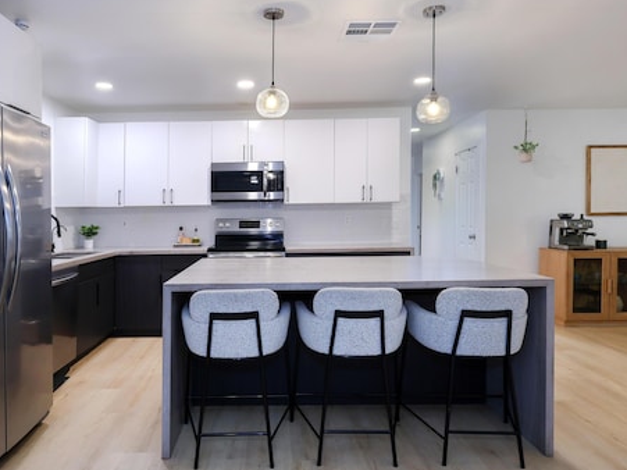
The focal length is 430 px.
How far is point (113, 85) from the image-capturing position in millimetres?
3883

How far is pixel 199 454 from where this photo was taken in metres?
2.23

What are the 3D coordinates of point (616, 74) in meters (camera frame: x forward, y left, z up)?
(4.05, -2.69, 1.44)

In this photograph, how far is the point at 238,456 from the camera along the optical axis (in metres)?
2.24

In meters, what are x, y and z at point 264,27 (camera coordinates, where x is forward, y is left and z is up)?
(2.76, 0.32, 1.36)

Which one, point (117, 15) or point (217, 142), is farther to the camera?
point (217, 142)

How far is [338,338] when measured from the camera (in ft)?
6.88

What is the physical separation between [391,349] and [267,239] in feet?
9.40

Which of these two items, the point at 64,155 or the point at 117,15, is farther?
the point at 64,155

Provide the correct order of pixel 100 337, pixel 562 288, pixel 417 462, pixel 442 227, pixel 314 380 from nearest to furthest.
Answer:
pixel 417 462, pixel 314 380, pixel 100 337, pixel 562 288, pixel 442 227

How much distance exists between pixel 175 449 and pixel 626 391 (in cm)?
307

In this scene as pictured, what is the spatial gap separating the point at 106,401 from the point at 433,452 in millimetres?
2065

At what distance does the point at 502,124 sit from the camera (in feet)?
17.5

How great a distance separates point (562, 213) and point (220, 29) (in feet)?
15.0

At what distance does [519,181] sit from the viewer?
5.39 meters

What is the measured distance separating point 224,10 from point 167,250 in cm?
252

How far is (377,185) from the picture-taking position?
15.3 ft

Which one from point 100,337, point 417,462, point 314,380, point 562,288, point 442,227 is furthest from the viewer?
point 442,227

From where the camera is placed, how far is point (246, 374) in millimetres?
2688

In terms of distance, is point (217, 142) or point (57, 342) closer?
point (57, 342)

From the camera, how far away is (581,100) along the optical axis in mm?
4948

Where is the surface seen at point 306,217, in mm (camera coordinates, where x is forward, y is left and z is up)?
(4950, 94, 203)

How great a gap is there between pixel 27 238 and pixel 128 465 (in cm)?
126
